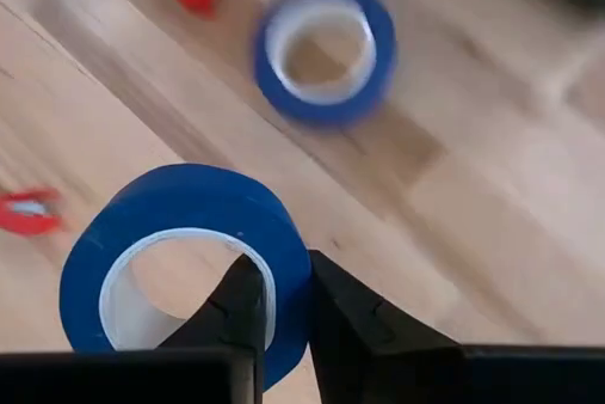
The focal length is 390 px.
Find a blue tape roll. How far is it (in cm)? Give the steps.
Position in the image: (306, 2)
Edges: (254, 54), (395, 54)
Apparent size = 395 - 254 = 141 px
Physical size ≈ 5.9 cm
Depth = focal length · physical size / apparent size = 390 · 5.9 / 141 = 16.3 cm
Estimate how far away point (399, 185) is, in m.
0.179
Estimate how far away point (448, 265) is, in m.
0.174
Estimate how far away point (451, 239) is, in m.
0.174
